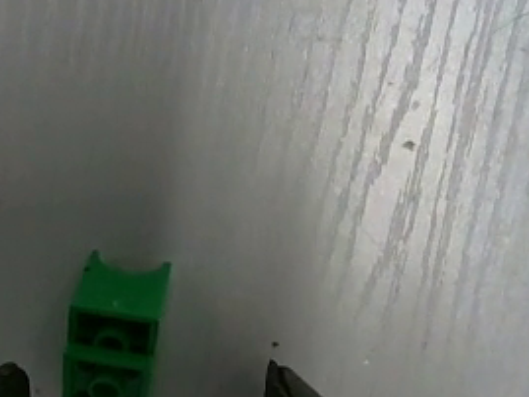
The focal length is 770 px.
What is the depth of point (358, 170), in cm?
14.4
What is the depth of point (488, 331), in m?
0.149
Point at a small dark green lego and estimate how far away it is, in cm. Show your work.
Pixel: (118, 305)
Edge pixels: (68, 341), (154, 354)
Span in pixels = √((154 - 68)² + (354 - 341)²) = 87 px
Actual span ≈ 1.6 cm
Distance = focal length × actual span / span in pixels = 770 × 1.6 / 87 = 14.2 cm
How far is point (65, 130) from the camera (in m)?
0.147
